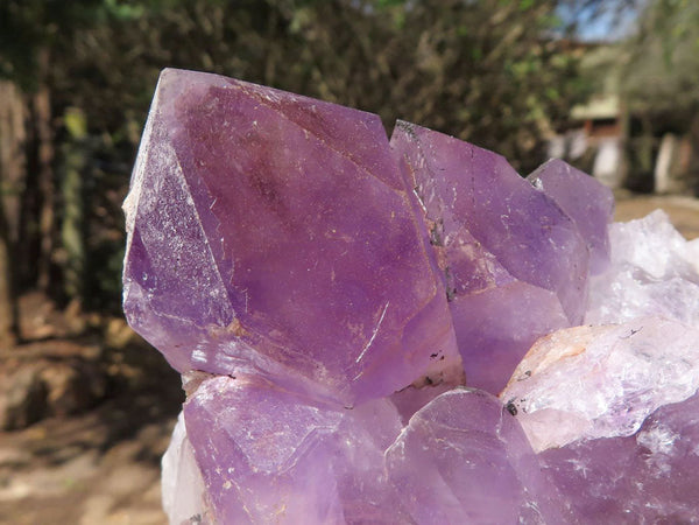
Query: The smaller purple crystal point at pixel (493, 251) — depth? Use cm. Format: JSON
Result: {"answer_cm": 12.2}
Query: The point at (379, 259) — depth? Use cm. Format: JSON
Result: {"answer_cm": 11.3}
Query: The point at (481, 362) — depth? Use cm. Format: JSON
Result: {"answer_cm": 12.6}
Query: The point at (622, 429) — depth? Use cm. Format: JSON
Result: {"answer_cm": 10.9}
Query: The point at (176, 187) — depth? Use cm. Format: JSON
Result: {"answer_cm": 10.9}
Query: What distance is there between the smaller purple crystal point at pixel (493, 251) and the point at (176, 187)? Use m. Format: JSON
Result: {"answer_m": 0.040}
